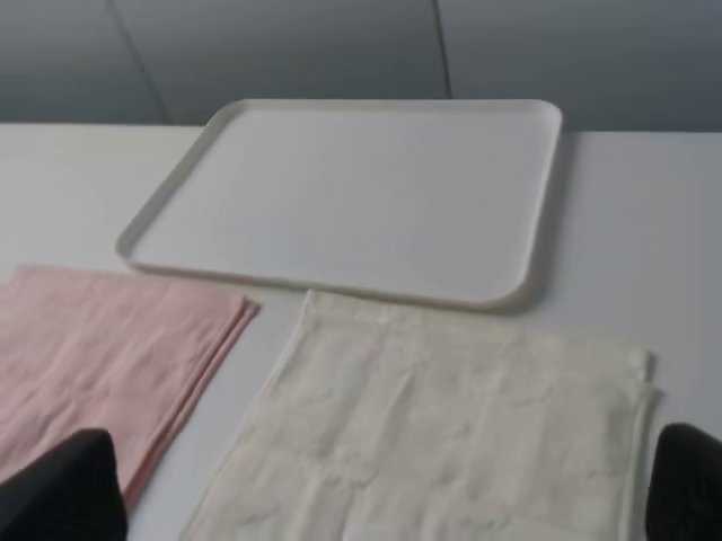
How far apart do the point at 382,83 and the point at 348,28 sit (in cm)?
7.6

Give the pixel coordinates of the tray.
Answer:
(361, 192)

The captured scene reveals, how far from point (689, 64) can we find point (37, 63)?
0.86 m

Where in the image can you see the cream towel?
[439,428]

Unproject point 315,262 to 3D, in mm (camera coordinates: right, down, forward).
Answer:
(-41, -9, 585)

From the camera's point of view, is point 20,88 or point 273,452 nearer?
point 273,452

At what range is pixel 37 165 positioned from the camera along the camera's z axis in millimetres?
759

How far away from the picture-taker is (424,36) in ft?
2.49

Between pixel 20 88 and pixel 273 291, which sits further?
pixel 20 88

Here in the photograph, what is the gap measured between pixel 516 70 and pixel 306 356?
42.3 cm

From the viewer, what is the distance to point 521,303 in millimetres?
503

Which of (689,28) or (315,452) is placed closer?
(315,452)

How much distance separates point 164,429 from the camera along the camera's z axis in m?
0.48

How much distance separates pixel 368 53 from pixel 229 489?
540mm

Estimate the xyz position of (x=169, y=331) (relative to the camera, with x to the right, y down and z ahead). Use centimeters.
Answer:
(-15.3, 4.7, 54.3)

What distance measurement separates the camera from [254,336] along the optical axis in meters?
0.53

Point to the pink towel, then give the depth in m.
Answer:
(102, 360), 0.534 m

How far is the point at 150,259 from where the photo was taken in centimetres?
62.1

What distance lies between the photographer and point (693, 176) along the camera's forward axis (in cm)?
56.3

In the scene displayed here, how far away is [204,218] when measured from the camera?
654 millimetres
